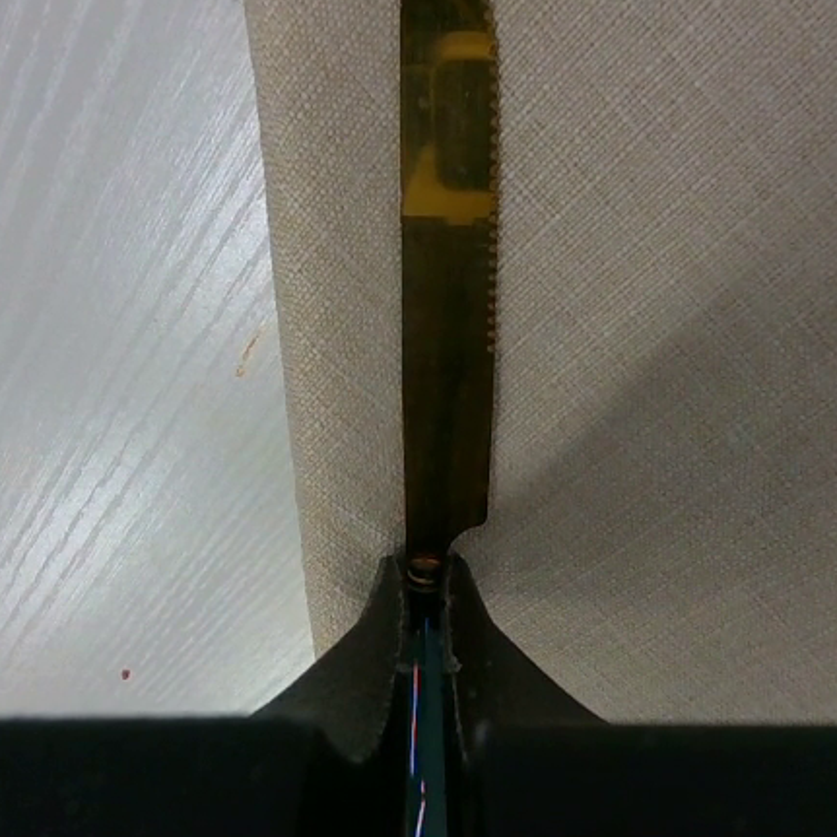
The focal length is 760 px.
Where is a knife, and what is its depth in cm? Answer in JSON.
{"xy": [447, 105], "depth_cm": 11.4}
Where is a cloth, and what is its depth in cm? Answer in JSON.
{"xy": [779, 435], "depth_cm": 12.9}
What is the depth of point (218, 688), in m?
0.19
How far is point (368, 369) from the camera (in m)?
0.14
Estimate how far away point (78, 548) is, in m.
0.18
